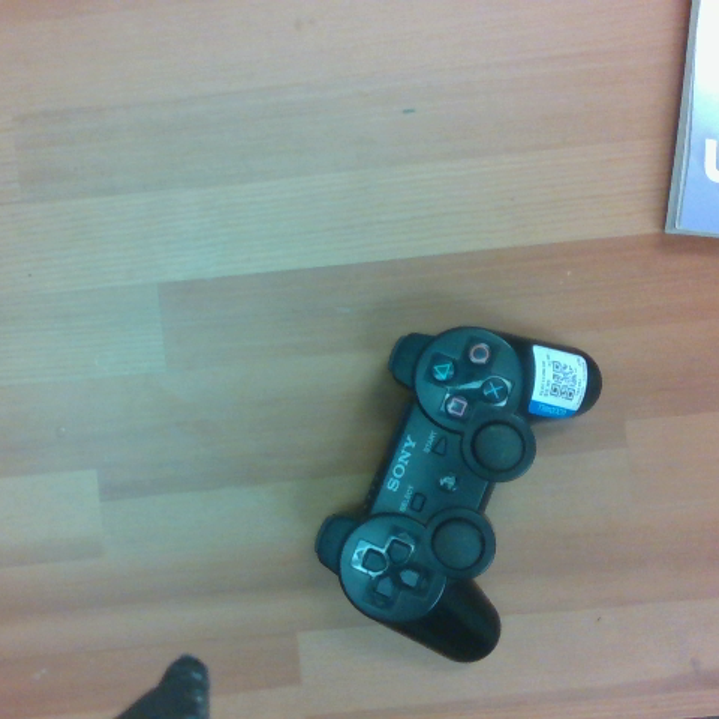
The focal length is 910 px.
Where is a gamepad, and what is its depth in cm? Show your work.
Position in the image: (408, 560)
Edge pixels: (391, 627), (510, 336)
Size in pixels = sqrt((510 - 391)**2 + (627 - 336)**2) = 314 px
Real size ~ 12.5 cm
Distance = focal length * real size / size in pixels = 910 * 12.5 / 314 = 36.2 cm
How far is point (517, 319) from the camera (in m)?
0.397
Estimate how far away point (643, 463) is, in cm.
39.6
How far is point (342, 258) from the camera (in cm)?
39.8
